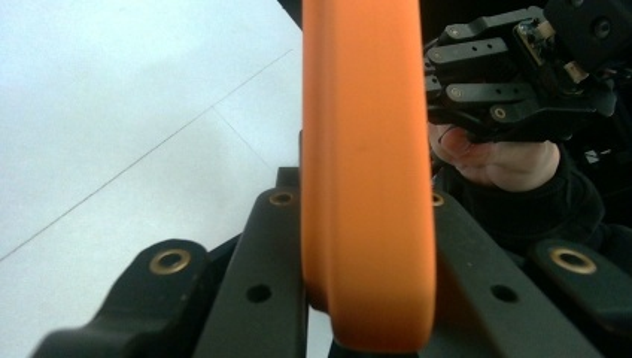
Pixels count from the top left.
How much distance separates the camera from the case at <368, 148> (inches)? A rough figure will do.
About 2 inches
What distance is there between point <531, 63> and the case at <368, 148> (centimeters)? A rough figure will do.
About 16 centimeters
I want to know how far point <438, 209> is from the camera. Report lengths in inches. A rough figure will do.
About 3 inches
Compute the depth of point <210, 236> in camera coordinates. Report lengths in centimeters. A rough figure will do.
About 23 centimeters
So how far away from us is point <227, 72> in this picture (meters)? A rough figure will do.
About 0.31 meters
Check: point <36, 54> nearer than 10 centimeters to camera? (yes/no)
No
